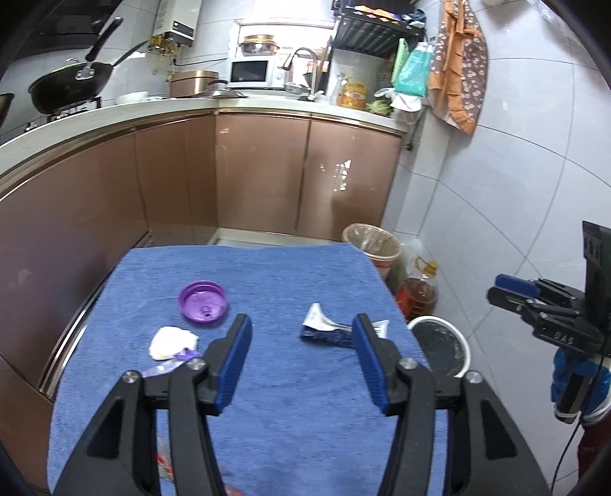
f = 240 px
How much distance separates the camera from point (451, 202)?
79.8 cm

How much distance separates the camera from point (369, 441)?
22.1 cm

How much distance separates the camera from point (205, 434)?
4.8 cm

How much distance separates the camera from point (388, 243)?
107.2 cm

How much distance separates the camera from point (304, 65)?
119.5 cm

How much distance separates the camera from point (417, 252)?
102.5 cm

